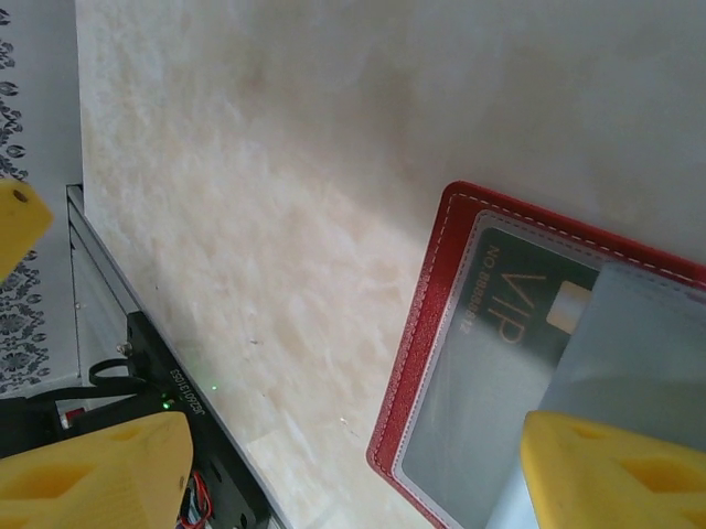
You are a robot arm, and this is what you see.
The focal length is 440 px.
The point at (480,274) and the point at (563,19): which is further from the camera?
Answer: The point at (480,274).
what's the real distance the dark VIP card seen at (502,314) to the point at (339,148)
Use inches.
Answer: About 3.1 inches.
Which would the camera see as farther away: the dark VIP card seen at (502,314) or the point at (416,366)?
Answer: The point at (416,366).
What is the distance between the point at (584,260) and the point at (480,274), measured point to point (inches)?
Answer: About 1.0 inches.
